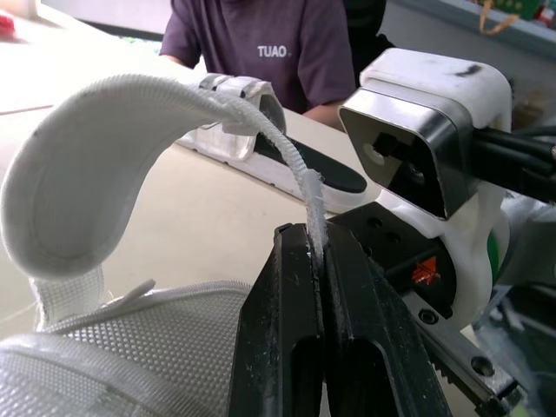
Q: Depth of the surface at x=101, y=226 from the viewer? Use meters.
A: Around 0.098 m.
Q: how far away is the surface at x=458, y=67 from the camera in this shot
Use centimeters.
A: Around 10.3 cm.
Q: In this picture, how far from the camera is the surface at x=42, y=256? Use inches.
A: Around 3.4 in.
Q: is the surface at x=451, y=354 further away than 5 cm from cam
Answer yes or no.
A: Yes.
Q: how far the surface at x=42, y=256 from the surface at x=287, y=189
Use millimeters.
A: Around 227 mm.
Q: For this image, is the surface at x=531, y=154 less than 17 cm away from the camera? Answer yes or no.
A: Yes.
